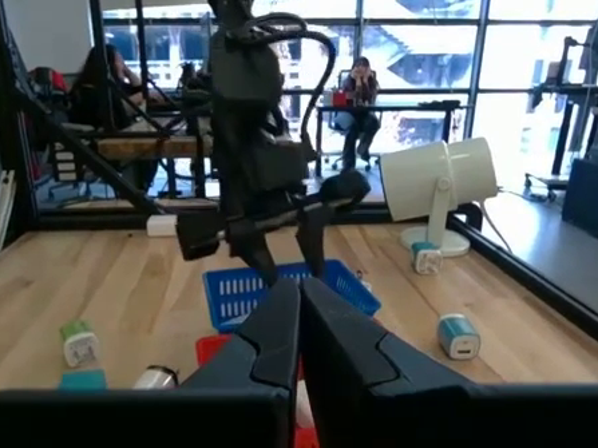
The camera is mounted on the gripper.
Depth estimate for point 531,154, please. I need it in centimeters. 425
Find the distance between point 517,230 and the camera. I need it in centimeters. 327
Depth estimate for point 105,367, please. I need it in centimeters. 39
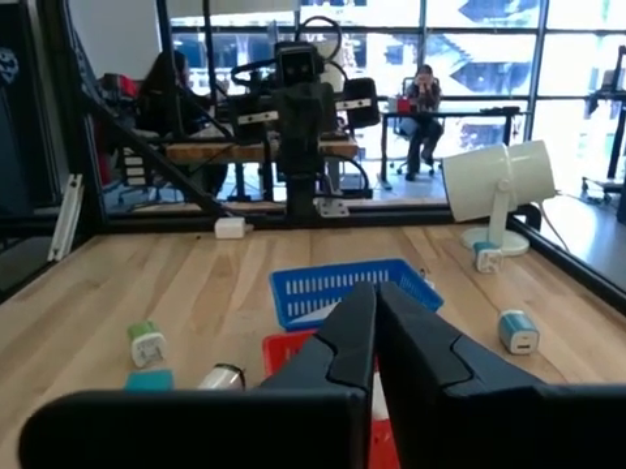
Depth estimate for point 329,352, please. I need it in centimeters. 7
Find the distance between point 624,246 and the camera. I need it in centimeters. 278
Depth estimate for point 584,183, please. I need it in centimeters. 356
